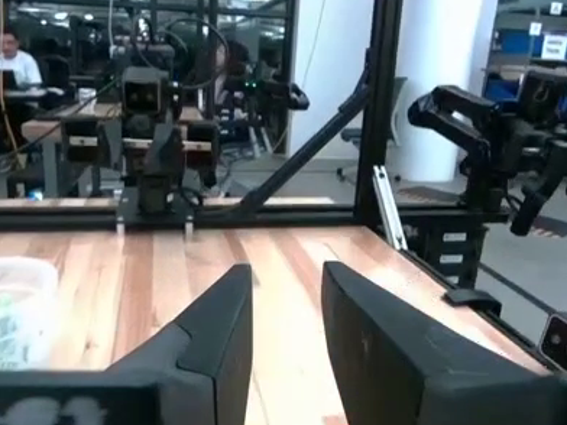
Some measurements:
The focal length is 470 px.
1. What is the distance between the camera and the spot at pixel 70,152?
550 mm
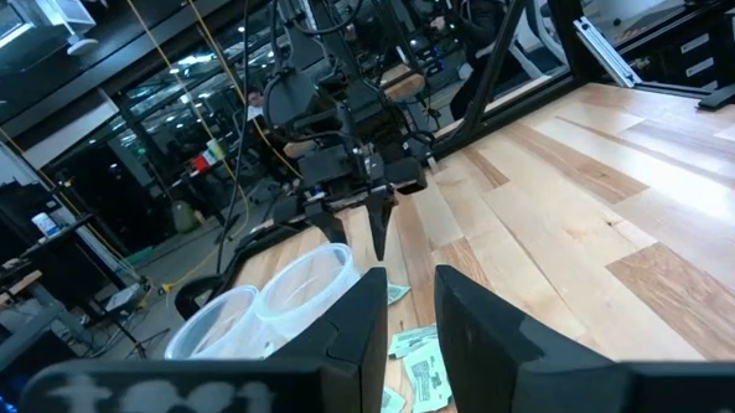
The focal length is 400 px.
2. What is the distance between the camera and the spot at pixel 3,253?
3336 mm
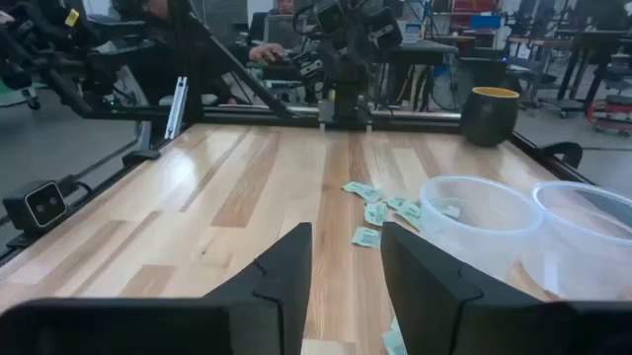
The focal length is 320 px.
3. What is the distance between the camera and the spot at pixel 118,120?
764 mm
